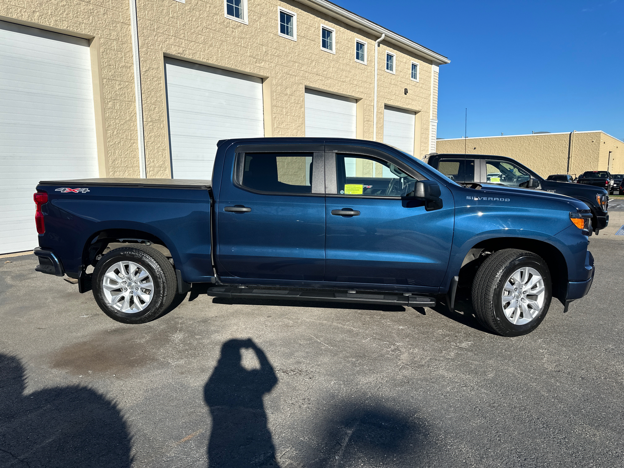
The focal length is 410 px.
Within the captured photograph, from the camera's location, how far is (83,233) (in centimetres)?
434

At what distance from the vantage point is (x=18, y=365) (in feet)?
11.5

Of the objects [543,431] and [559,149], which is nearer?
[543,431]

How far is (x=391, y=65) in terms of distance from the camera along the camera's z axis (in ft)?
58.3

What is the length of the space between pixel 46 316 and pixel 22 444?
8.62 feet

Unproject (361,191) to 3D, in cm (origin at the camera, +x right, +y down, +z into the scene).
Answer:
(50, -43, 412)

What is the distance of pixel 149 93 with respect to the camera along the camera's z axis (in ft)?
32.0

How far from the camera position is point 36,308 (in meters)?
4.99

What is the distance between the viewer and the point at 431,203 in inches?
154

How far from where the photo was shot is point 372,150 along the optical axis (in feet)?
13.6

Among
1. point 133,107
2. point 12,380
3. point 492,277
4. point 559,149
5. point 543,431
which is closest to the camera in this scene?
point 543,431

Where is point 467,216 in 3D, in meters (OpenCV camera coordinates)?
(1.48, -0.17, 3.91)

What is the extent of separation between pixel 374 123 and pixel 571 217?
44.2ft

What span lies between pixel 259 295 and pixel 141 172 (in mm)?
6832

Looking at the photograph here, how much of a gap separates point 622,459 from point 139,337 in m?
3.91

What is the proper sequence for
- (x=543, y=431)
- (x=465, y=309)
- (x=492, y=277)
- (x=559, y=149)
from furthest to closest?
(x=559, y=149) > (x=465, y=309) > (x=492, y=277) > (x=543, y=431)

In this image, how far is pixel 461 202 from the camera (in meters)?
3.95

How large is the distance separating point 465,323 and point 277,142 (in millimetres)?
2805

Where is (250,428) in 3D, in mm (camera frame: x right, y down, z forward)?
(-397, 1247, 2625)

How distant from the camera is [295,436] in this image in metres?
2.54

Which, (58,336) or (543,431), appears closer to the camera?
(543,431)

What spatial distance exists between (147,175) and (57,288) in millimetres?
4549
